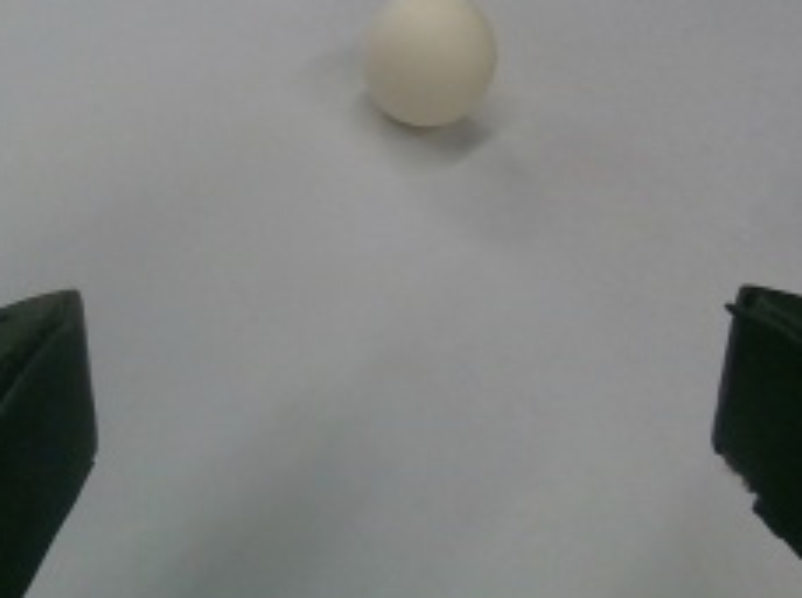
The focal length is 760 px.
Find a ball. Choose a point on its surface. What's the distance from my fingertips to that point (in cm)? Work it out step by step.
Where the fingertips would meet: pixel (394, 330), depth ≈ 11.4 cm
Ball: pixel (432, 57), depth ≈ 21.0 cm
Forward = object depth - fingertip depth = 21.0 - 11.4 = 9.6 cm
Right of the fingertips ≈ 1.9 cm
Down from the fingertips ≈ -6.9 cm
Distance = √(forward² + right² + down²) = √(9.6² + 1.9² + (-6.9)²) = 12.0 cm
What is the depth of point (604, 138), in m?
0.250
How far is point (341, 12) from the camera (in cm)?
27.2
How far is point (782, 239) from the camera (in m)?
0.231
